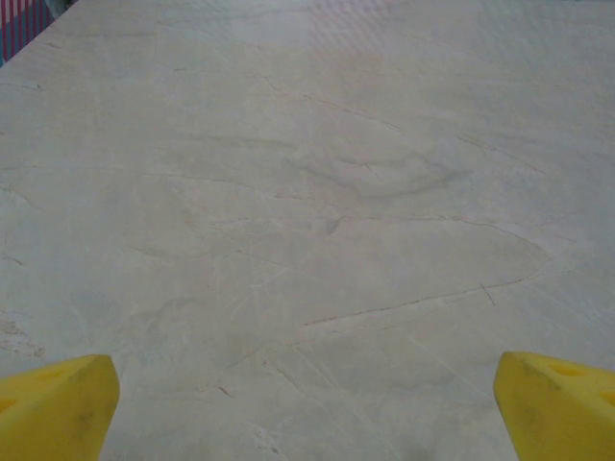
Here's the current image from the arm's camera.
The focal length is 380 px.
Input: Estimate the camera's range to point (236, 396). Answer in inches. Digits only.
Output: 5.5
Input: Checking: how far is point (95, 127) from my camera right now? Answer in inches. Digits only.
Output: 9.2
Input: As seen in the photo, which lies farther from the camera: point (159, 155) or point (356, 24)?
Output: point (356, 24)
Input: What is the depth value of point (117, 206)? Answer in inches. Digits only.
Output: 7.7
